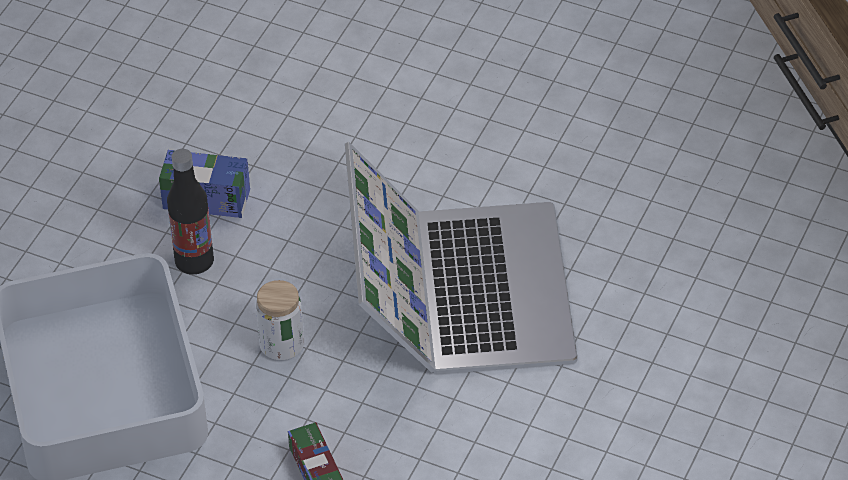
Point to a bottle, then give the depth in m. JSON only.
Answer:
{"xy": [189, 217], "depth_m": 4.244}

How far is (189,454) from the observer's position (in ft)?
13.49

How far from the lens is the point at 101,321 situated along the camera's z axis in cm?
427.8

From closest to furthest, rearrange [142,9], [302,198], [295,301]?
[295,301]
[302,198]
[142,9]

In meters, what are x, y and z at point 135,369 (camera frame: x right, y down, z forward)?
(-0.426, 0.191, 4.216)

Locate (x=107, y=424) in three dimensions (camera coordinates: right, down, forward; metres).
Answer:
(-0.460, 0.268, 4.149)

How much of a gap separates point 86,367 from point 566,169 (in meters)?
0.82

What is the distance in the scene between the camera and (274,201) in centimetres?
443.7

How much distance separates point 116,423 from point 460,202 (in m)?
0.66

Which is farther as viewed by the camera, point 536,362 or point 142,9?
point 142,9

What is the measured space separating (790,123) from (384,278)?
2.526ft

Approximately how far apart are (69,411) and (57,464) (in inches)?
5.05

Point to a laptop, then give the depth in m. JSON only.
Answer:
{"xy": [460, 278], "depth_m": 4.308}

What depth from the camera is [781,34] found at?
4.35 m

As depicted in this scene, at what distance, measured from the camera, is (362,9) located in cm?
471.8

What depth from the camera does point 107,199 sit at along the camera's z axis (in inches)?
175.07

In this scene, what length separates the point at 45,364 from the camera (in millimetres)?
4225

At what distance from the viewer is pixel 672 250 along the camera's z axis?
4.35 m

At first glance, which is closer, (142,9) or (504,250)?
(504,250)
